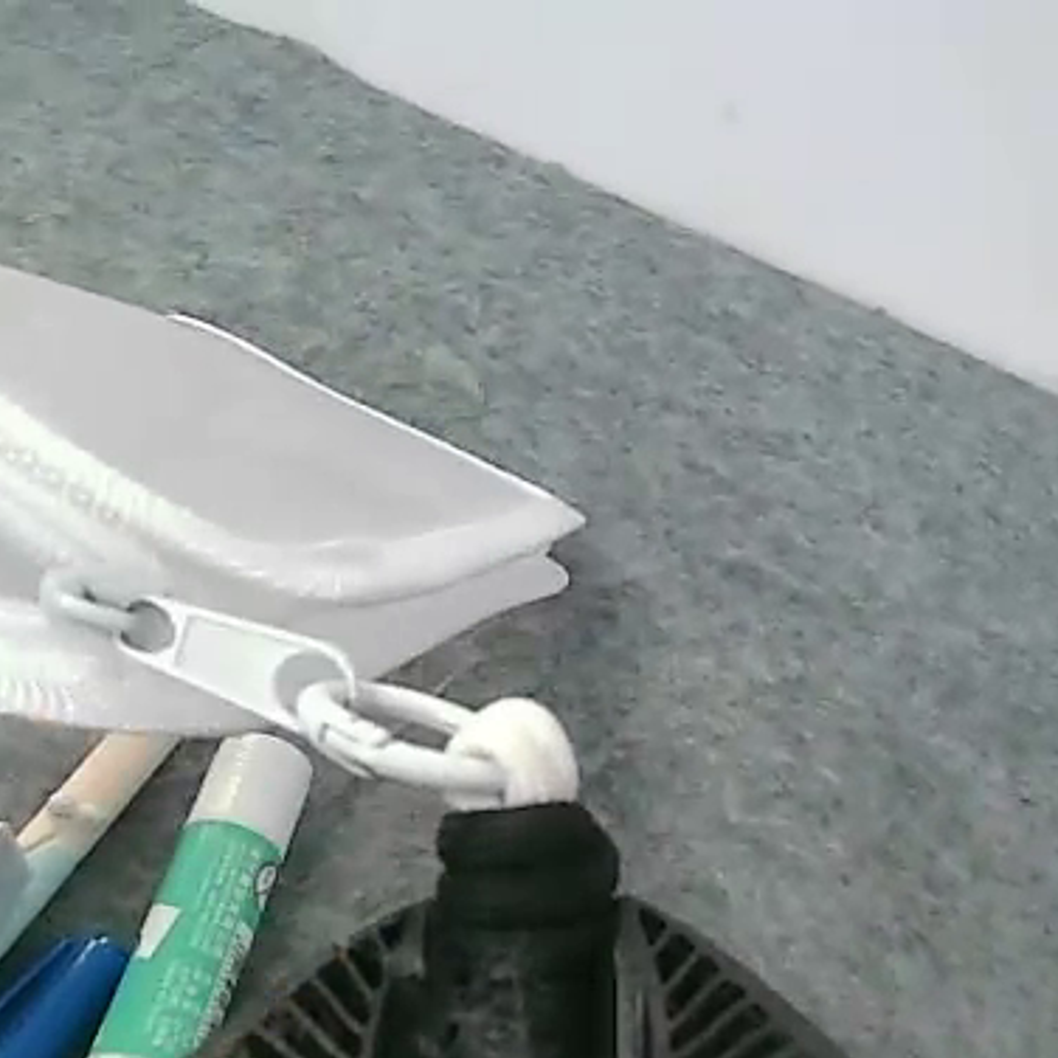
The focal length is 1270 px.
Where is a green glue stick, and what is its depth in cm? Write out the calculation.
Location: (220, 879)
Edge pixels: (143, 928), (237, 967)
Span in pixels = sqrt((237 - 143)^2 + (967 - 928)^2) = 102 px
Physical span ≈ 1.9 cm
Depth = focal length * physical span / span in pixels = 1270 * 1.9 / 102 = 23.7 cm
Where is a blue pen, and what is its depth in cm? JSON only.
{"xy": [26, 1039], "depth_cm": 23.0}
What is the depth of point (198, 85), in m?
0.43
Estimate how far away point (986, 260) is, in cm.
40.7
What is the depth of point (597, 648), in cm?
31.2
